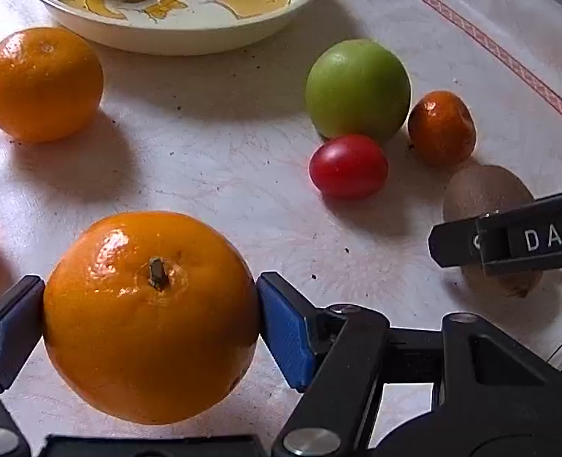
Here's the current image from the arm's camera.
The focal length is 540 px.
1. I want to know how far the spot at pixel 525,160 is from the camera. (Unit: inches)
Roughly 12.0 inches
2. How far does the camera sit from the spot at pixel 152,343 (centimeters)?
Roughly 12.2 centimeters
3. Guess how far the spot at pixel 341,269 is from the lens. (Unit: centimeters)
Roughly 23.7 centimeters
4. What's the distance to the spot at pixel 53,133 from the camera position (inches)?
Roughly 9.2 inches
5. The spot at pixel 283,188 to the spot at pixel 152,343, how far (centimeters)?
Roughly 14.7 centimeters
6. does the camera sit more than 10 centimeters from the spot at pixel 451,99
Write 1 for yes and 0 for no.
1
